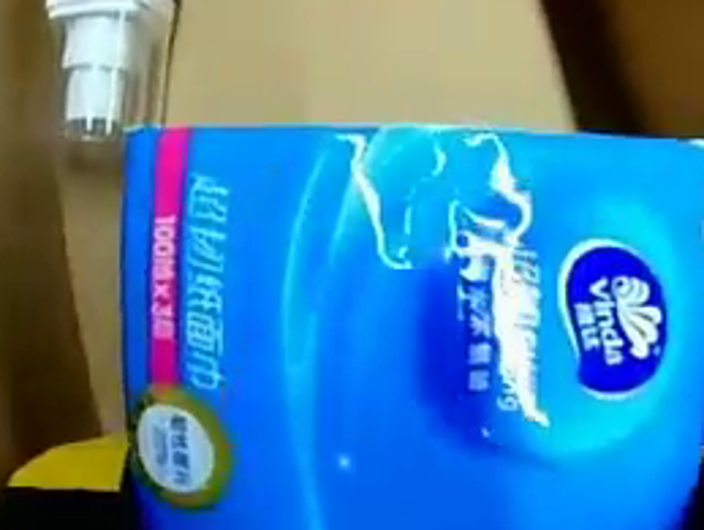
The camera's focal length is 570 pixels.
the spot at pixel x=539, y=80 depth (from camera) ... 133mm
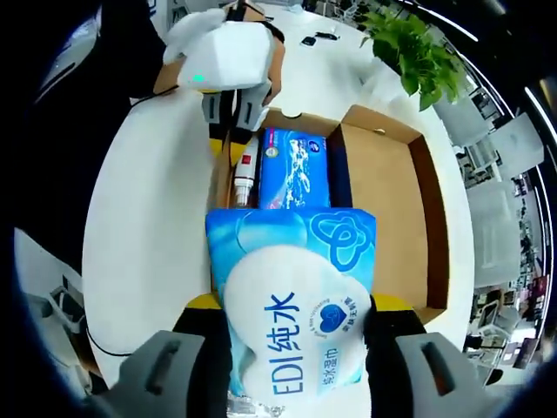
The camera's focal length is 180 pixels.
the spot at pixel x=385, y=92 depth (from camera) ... 433mm
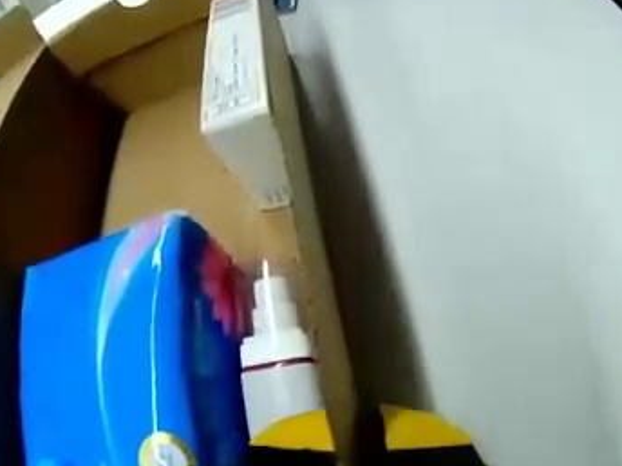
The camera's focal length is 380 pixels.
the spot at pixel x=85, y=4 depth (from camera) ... 442mm
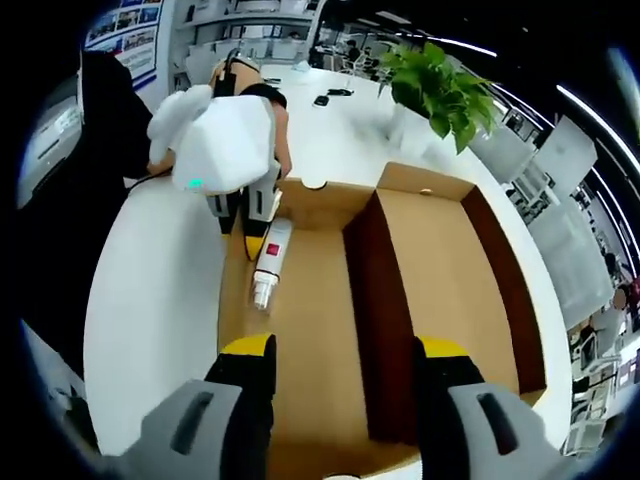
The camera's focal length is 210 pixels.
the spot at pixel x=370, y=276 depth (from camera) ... 250mm
